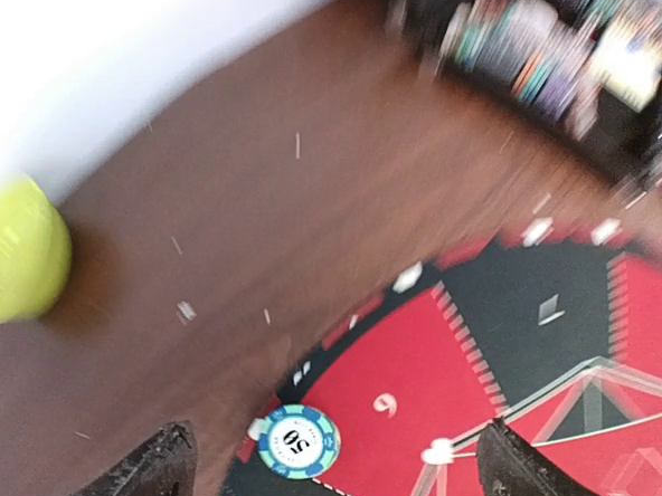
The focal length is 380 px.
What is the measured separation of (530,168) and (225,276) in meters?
0.225

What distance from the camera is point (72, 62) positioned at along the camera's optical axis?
0.218 m

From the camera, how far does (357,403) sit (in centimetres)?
20.0

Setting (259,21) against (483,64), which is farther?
(259,21)

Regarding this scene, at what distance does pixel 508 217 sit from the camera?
0.759ft

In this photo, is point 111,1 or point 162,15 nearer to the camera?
point 111,1

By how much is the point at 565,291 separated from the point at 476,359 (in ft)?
0.248

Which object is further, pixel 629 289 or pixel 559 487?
pixel 629 289

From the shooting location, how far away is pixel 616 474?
0.536ft

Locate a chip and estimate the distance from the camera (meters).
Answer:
(298,440), 0.174 meters

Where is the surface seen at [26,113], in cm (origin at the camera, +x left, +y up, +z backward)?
(23.7, 10.6, -21.4)

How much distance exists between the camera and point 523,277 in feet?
0.705

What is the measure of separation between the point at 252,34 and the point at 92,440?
368 millimetres

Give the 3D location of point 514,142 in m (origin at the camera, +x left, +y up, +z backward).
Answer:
(-0.137, 0.079, -0.250)

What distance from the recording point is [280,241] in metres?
0.240

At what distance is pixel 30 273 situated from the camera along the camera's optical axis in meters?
0.195

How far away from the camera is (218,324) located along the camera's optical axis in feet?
0.738

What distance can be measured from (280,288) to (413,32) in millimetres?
216
